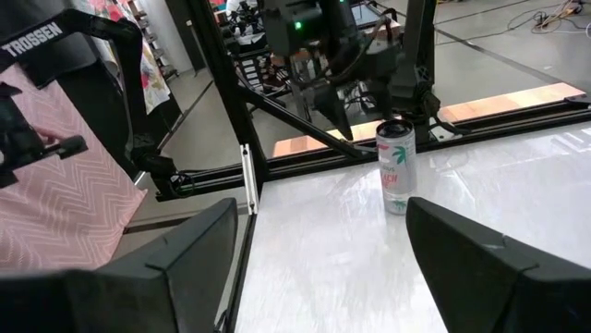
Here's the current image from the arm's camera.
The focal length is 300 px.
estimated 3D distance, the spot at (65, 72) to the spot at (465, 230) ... 293 centimetres.
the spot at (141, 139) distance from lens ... 67 centimetres.
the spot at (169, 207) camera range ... 237 centimetres.
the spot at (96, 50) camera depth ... 281 centimetres.
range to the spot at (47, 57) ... 216 centimetres.
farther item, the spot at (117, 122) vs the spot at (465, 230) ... The spot at (117, 122).
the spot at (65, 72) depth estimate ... 229 centimetres.
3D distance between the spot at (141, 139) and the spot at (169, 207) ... 185 centimetres.
